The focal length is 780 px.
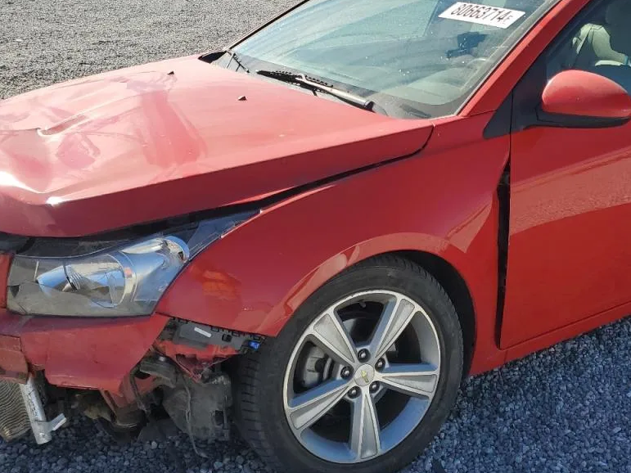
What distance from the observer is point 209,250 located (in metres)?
2.21

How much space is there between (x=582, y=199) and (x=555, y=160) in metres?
0.21

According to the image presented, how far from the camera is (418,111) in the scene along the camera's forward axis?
266 centimetres

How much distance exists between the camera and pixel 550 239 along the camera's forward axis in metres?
2.75

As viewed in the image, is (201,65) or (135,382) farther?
(201,65)

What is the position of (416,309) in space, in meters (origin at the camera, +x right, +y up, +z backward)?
(0.33, -0.24, -2.55)

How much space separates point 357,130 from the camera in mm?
2524

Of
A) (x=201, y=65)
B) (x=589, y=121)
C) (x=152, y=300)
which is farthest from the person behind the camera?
(x=201, y=65)

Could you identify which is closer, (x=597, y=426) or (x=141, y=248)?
(x=141, y=248)

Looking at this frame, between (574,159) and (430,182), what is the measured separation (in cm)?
63

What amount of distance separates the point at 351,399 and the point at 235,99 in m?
1.17

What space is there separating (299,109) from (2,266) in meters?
1.09

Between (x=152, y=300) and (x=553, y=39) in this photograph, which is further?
(x=553, y=39)

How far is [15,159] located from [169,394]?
0.87 m

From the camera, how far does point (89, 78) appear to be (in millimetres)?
3468

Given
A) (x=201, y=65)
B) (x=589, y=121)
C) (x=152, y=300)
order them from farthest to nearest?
(x=201, y=65) → (x=589, y=121) → (x=152, y=300)

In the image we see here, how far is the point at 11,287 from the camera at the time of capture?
2.27 meters

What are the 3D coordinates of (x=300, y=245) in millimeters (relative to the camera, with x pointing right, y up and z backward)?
(-40, -26, -2266)

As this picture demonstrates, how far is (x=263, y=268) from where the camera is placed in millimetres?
2234

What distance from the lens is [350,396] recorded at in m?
2.58

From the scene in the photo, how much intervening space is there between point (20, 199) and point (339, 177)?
0.90 metres

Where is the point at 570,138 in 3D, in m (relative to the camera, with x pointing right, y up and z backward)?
(0.92, 0.35, -2.72)

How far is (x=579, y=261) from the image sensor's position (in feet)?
9.43
